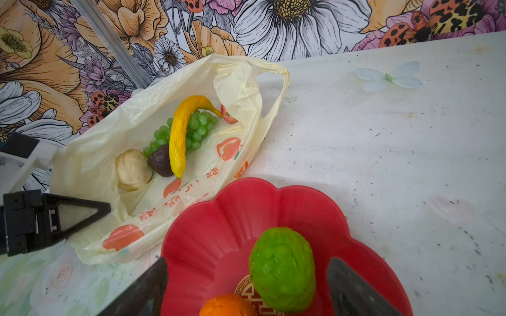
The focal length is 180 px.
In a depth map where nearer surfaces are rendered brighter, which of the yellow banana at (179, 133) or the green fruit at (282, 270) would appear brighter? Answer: the green fruit
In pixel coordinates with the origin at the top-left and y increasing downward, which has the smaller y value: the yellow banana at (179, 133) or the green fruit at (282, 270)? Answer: the yellow banana
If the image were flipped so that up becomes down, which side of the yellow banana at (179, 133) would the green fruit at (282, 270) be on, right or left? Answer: right
